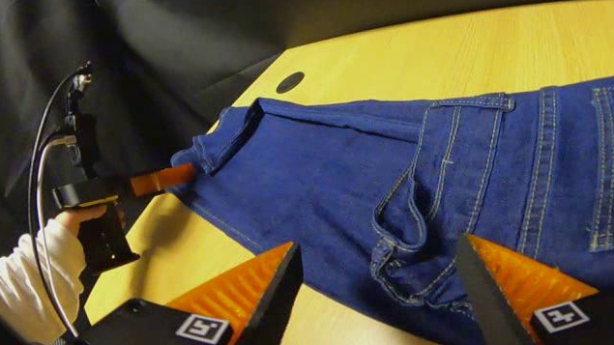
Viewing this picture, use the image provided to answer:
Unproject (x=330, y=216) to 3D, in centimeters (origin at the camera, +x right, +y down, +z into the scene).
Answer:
(1.8, 4.3, 25.9)

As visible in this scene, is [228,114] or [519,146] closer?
[519,146]

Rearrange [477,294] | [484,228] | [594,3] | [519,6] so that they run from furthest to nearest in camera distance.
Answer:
[519,6] > [594,3] > [484,228] > [477,294]

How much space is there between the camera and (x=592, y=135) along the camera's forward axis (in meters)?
0.115

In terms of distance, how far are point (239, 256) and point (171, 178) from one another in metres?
0.185

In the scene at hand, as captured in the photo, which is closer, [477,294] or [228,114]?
[477,294]

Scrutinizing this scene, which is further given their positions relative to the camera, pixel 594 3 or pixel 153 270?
pixel 153 270

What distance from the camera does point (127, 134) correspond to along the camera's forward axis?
2.606 ft

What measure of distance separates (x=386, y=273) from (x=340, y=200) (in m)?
0.111

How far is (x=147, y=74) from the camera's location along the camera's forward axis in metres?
0.797

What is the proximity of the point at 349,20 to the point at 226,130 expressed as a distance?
285 millimetres

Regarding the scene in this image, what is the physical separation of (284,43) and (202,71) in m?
0.278

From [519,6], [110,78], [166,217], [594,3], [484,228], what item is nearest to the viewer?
[484,228]

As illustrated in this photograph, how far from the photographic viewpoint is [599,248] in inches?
3.48

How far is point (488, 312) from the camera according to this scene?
0.289ft

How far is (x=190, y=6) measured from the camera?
55.9 centimetres

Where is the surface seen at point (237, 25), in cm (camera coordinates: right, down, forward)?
(-16.1, -33.3, 57.2)

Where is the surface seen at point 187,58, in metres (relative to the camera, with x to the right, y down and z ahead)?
(-0.322, -0.307, 0.708)

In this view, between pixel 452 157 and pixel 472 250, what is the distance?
83mm

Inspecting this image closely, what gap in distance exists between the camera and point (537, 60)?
0.231 metres

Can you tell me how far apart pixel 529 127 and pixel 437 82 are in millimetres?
171

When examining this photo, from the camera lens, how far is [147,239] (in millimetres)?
433

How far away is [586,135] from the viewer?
0.119 m
